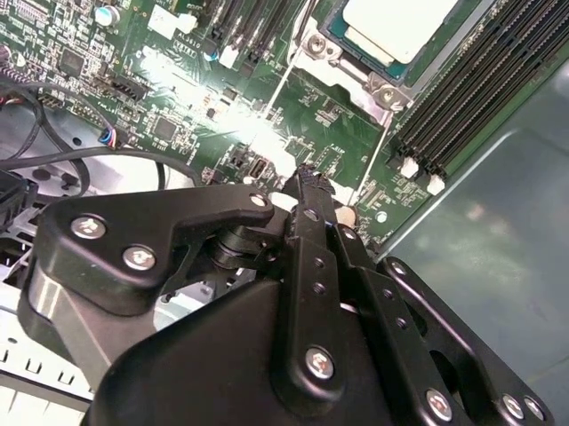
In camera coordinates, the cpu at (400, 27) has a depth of 16.8 cm.
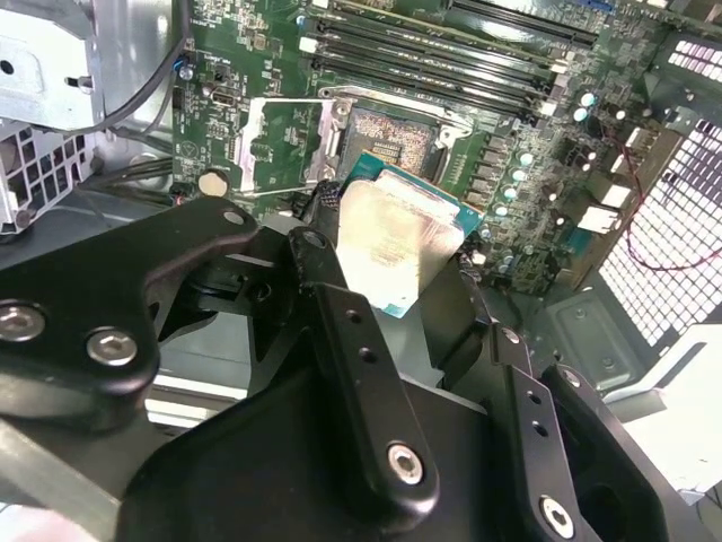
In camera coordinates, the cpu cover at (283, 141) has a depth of 30.2 cm.
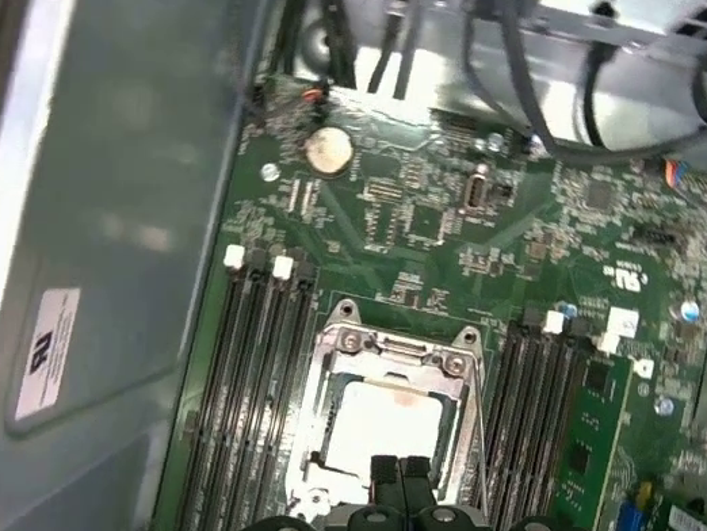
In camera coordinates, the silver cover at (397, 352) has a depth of 23.1 cm.
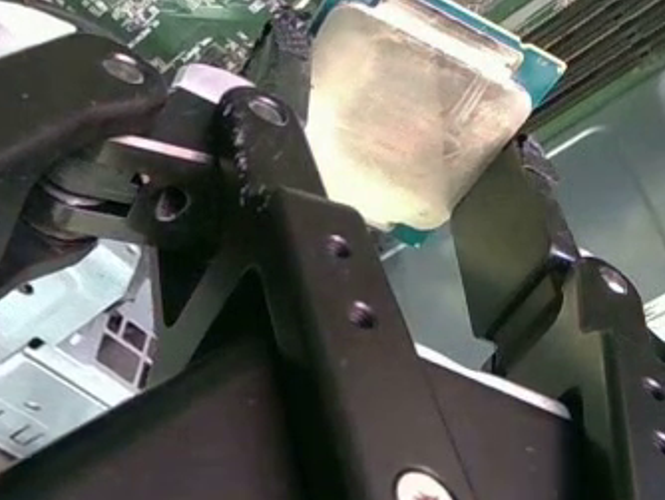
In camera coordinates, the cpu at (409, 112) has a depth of 14.1 cm.
